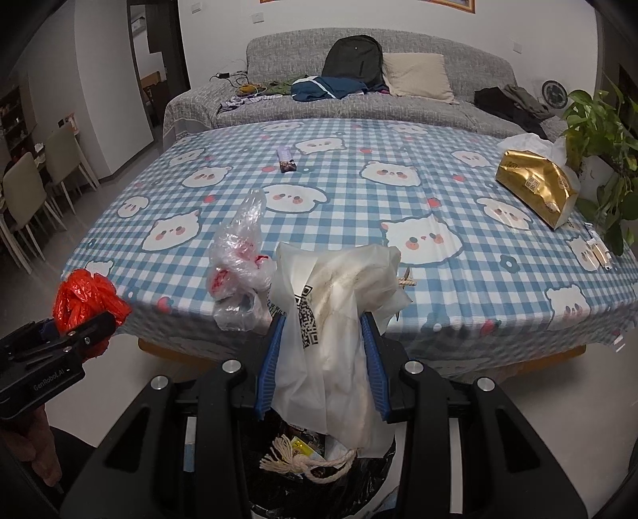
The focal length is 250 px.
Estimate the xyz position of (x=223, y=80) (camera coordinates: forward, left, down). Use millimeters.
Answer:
(1136, 636, -1118)

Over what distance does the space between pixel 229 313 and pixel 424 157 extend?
1.433ft

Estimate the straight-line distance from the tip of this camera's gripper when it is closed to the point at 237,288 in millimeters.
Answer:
104

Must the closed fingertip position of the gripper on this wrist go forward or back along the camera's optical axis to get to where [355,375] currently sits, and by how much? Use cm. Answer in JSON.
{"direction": "back", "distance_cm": 3.0}

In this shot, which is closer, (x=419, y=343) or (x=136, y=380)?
(x=419, y=343)

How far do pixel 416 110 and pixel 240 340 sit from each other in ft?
3.680

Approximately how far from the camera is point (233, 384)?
0.067 m

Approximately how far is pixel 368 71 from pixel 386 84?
13.7cm

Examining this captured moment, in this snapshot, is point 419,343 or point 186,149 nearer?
point 419,343

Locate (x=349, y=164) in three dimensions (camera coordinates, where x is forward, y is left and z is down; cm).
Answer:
(40.2, -4.2, -16.6)

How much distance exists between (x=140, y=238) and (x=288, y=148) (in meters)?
0.323

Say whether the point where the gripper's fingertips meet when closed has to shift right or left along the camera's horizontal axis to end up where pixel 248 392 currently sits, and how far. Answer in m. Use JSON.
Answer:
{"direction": "left", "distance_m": 0.025}

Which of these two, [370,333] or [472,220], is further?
[472,220]

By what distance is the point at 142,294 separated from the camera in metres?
0.234

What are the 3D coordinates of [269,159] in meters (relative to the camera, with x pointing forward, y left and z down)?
(0.434, 0.106, -0.192)

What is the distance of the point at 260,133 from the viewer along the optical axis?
0.557 meters

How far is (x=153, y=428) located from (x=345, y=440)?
0.283 feet

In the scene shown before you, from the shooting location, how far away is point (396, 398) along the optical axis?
0.063m

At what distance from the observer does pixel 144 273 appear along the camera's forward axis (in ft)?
0.835

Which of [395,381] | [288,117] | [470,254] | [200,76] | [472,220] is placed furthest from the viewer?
[200,76]

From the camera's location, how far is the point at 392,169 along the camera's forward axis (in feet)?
1.269

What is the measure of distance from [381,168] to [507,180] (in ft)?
0.807

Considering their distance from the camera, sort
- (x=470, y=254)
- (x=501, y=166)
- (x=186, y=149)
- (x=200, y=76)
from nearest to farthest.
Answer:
(x=470, y=254), (x=501, y=166), (x=186, y=149), (x=200, y=76)

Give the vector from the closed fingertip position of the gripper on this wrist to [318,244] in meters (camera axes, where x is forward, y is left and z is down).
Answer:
(0.145, 0.008, -0.054)

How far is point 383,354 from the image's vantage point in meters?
0.083

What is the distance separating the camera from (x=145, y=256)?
276 mm

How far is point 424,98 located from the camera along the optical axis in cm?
109.3
